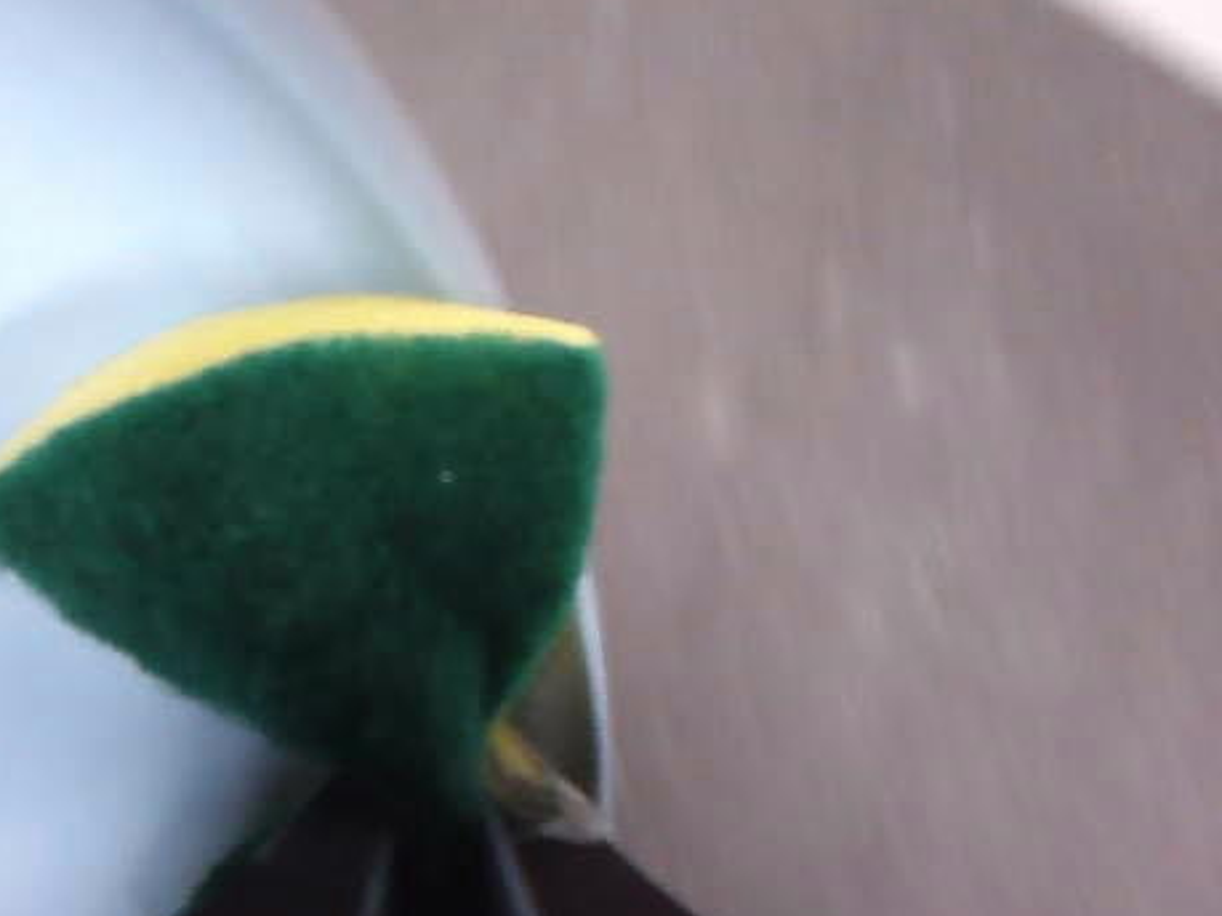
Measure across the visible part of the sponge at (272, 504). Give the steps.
Real size ≈ 4.4 cm
Edge pixels: (227, 715), (317, 298)
Size in the image = √((317 - 227)² + (715 - 298)²) = 427 px
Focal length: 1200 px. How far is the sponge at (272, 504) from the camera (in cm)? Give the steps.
Depth = focal length × real size / size in the image = 1200 × 4.4 / 427 = 12.4 cm
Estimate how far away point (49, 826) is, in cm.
20.3
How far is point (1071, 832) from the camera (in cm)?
36.6
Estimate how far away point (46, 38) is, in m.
0.195
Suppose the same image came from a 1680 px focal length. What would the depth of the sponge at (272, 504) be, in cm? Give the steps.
Depth = focal length × real size / size in the image = 1680 × 4.4 / 427 = 17.3 cm
